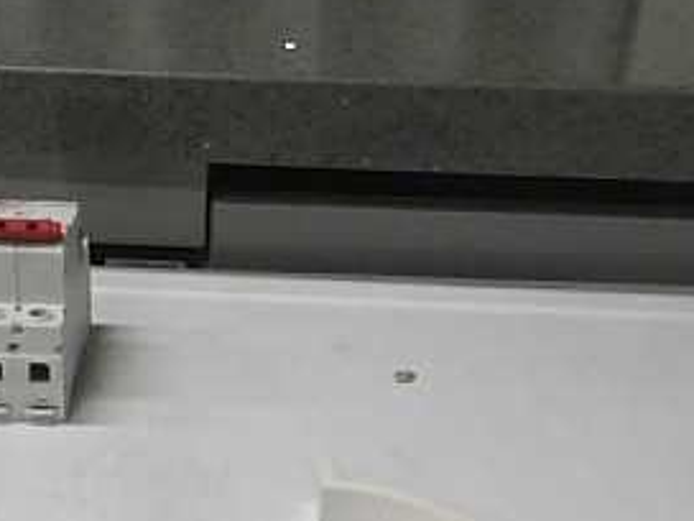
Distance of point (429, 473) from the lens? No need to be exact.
45 cm, roughly.
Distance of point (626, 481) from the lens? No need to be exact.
46 cm, roughly.
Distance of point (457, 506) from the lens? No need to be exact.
44 cm, roughly.
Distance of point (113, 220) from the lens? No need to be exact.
58 cm, roughly.
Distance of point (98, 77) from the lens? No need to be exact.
53 cm, roughly.
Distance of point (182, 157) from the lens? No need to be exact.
54 cm, roughly.
